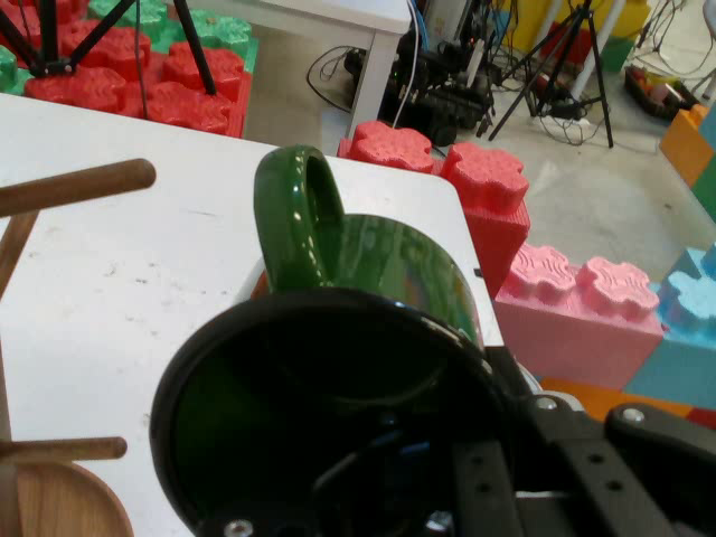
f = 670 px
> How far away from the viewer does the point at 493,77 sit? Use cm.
239.4
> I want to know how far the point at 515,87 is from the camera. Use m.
2.810
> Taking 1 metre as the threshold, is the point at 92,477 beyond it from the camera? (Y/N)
N
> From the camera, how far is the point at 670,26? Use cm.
372.3
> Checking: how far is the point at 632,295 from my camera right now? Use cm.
117.8
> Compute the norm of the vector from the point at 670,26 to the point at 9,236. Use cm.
412.7
